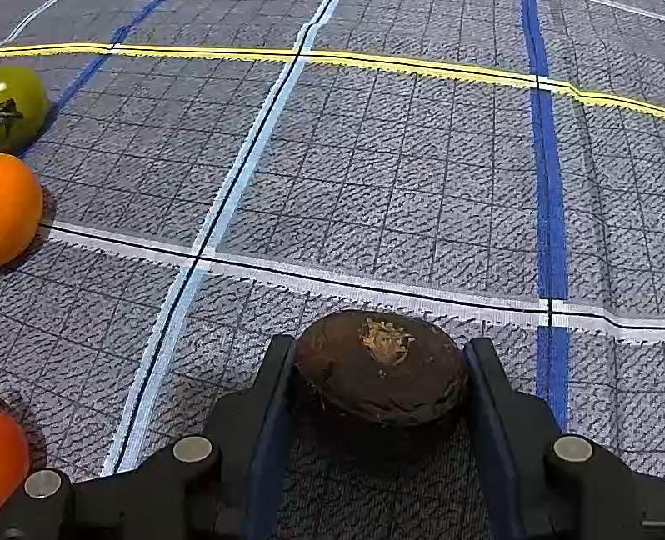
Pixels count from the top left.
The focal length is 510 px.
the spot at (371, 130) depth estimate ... 7.0 inches.
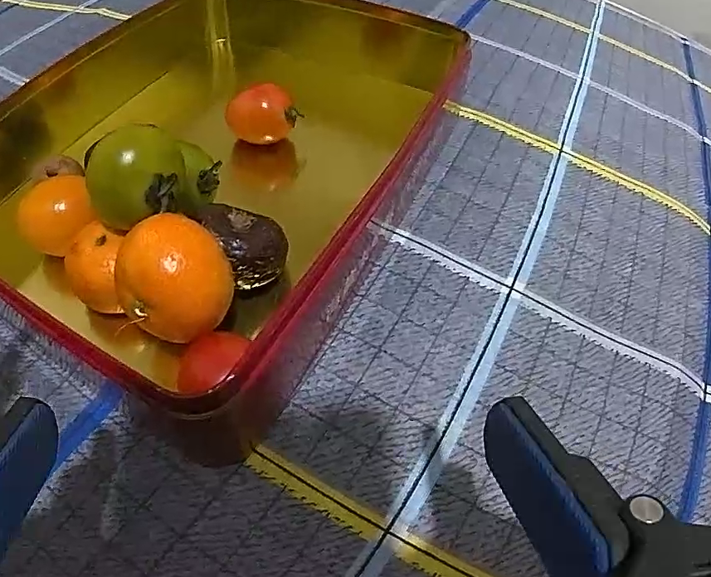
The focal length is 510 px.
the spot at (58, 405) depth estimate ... 6.1 inches.
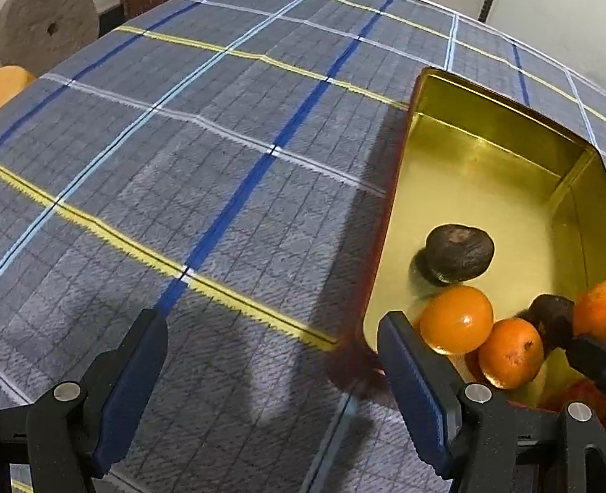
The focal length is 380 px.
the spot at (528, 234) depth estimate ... 9.7 inches.
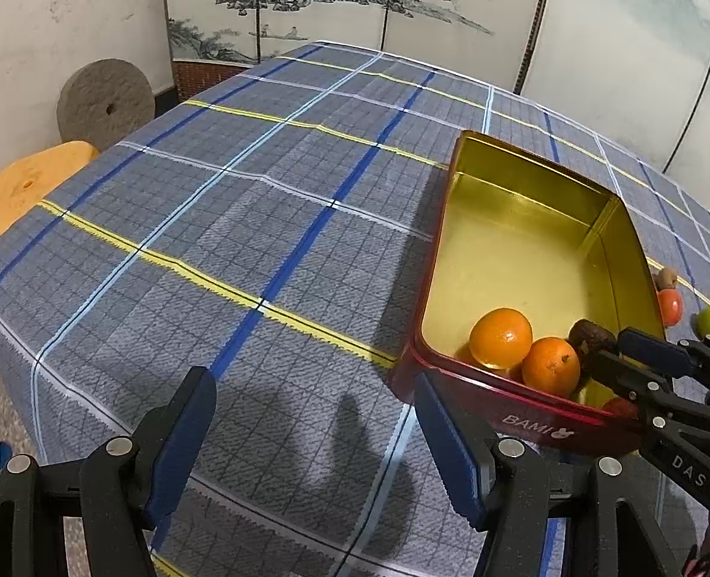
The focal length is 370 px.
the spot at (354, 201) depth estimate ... 11.3 inches.
